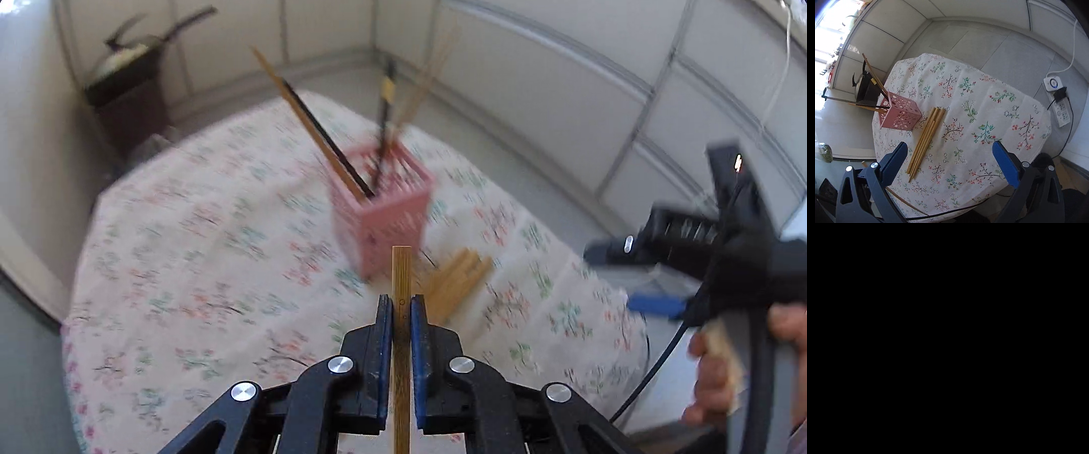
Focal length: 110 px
The z-distance from the camera to the floral cloth at (986, 106) is 0.197 metres.
The camera is separated from the black wok at (864, 86) by 0.721 metres.
From the look of it, the spot at pixel (929, 124) is 0.260 metres from the camera.
Along the depth axis, the spot at pixel (983, 60) lies beyond the spot at pixel (982, 174) by 0.329 metres.
Straight-line distance, the floral cloth at (986, 106) to the black wok at (864, 86): 1.042 metres.
The spot at pixel (919, 87) appears at a camera distance of 0.318 metres.
From the lens, the spot at pixel (1014, 50) is about 0.409 metres away.
